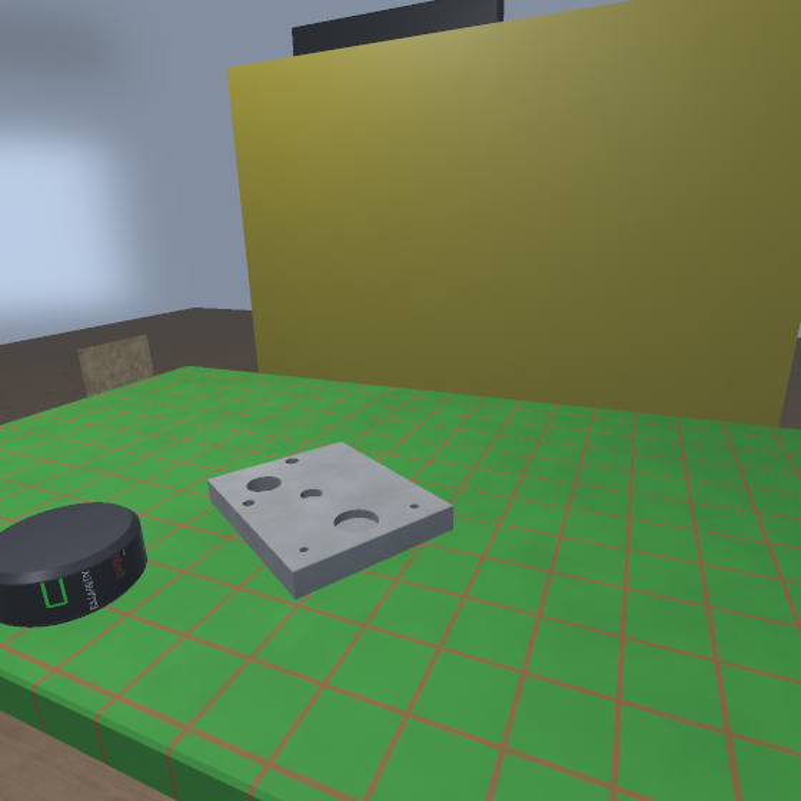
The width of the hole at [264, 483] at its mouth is 26 mm.
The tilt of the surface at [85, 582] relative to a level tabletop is 90 deg.
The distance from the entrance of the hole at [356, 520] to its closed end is 6 mm.
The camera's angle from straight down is 72 deg.
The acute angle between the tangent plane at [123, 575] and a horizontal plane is 90 deg.
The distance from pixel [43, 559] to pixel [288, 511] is 141 mm.
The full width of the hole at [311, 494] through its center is 16 mm.
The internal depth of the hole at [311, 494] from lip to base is 6 mm.
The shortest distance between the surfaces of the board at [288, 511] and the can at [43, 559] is 59 mm.
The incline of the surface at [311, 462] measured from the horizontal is 0 deg.
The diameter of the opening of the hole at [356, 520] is 30 mm.
